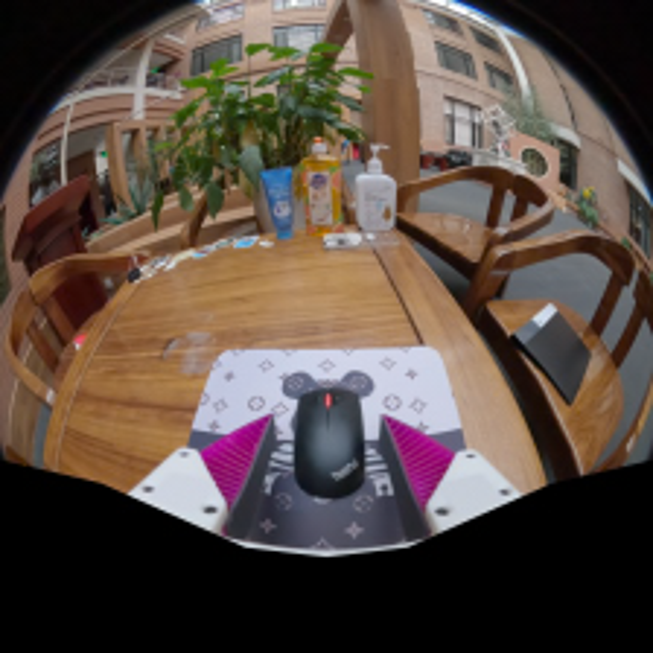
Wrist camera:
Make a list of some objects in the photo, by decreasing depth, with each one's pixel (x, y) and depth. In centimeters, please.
1. wooden chair: [228, 217], 144.5 cm
2. wooden chair: [459, 243], 86.9 cm
3. white pump bottle: [374, 190], 47.6 cm
4. blue tube: [275, 182], 46.3 cm
5. yellow soap bottle: [322, 170], 44.1 cm
6. mouse pad: [412, 386], 23.7 cm
7. black computer mouse: [327, 447], 17.2 cm

